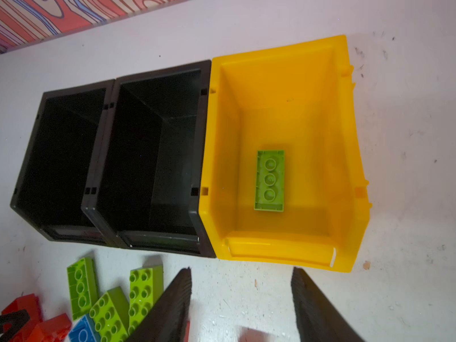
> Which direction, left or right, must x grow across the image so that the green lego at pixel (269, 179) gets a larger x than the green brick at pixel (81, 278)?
right
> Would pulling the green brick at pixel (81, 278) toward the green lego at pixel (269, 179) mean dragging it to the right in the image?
yes
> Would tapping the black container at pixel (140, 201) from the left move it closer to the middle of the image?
yes
